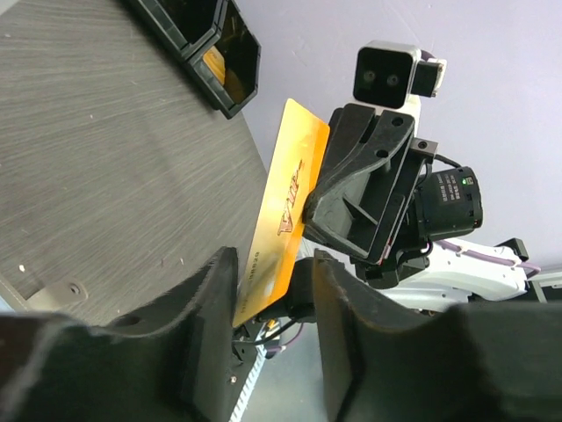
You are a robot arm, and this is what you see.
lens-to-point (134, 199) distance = 38.7 centimetres
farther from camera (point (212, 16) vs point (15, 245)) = point (212, 16)
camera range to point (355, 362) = 6.7 centimetres
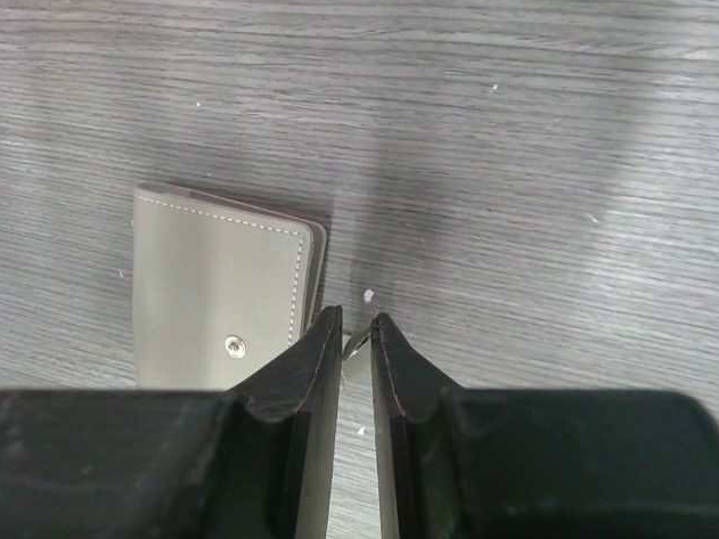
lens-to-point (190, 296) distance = 17.1 centimetres
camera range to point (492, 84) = 13.8 centimetres
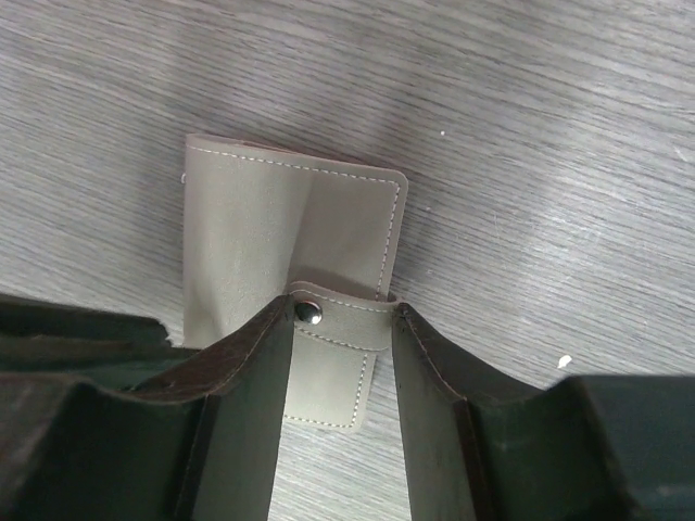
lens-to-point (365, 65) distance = 13.8 centimetres
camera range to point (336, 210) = 14.2 centimetres
